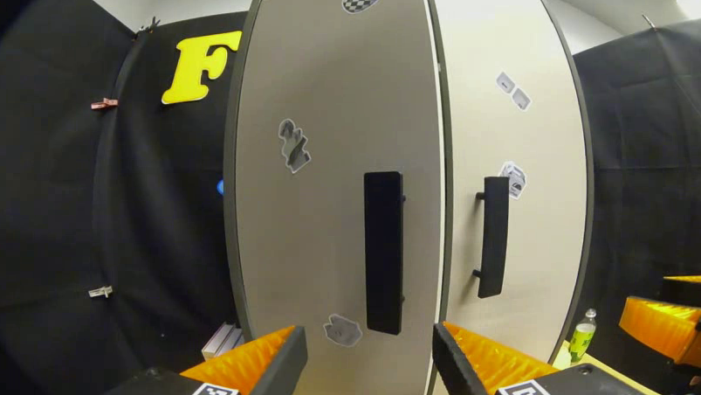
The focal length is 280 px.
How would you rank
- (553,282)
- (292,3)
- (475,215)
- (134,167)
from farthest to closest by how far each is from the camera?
(134,167), (292,3), (553,282), (475,215)

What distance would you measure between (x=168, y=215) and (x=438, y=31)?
3.228ft

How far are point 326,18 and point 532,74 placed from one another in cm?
27.2

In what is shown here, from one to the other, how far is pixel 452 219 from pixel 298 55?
289mm

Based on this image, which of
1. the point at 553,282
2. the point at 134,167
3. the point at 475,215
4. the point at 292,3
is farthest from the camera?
the point at 134,167

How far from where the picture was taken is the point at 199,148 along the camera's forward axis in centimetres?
85.8

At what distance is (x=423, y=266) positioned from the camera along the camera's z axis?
0.773ft

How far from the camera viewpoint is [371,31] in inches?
10.03

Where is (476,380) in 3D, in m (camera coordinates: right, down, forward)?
(0.047, 0.081, 0.077)

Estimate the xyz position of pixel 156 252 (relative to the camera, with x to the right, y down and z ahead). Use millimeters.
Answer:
(-700, 223, 808)

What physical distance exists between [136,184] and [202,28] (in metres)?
0.771

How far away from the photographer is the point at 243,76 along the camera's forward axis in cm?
37.2

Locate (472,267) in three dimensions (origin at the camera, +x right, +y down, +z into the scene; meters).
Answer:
(0.116, 0.077, 0.241)

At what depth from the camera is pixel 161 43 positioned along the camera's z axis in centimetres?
81.4

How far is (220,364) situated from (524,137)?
33.5 centimetres

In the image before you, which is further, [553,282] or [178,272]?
[178,272]

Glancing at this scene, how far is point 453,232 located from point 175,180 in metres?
0.937

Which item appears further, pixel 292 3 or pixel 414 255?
pixel 292 3

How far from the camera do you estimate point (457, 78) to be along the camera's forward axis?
231mm

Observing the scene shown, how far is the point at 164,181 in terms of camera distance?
829mm

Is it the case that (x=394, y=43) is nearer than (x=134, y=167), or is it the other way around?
(x=394, y=43)

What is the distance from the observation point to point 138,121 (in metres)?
0.795

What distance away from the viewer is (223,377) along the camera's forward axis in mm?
83
